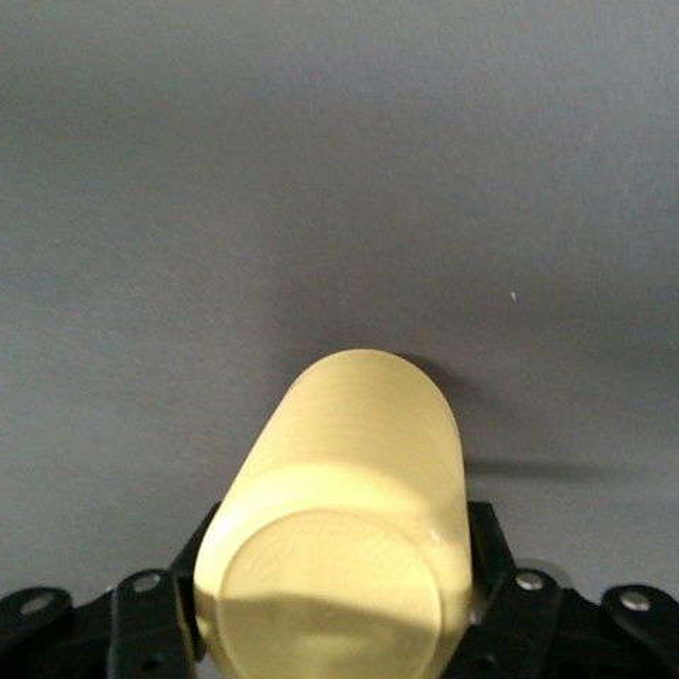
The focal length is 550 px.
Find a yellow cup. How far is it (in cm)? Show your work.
Position in the image: (334, 566)
Endpoints: (217, 514), (466, 514)
Size in the image = 466 − 217 = 249 px
Real size ≈ 5.5 cm
Distance = focal length × real size ÷ size in the image = 550 × 5.5 ÷ 249 = 12.1 cm
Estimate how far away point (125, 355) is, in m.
0.202
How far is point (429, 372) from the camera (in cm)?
19.7
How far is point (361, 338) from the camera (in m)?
0.197
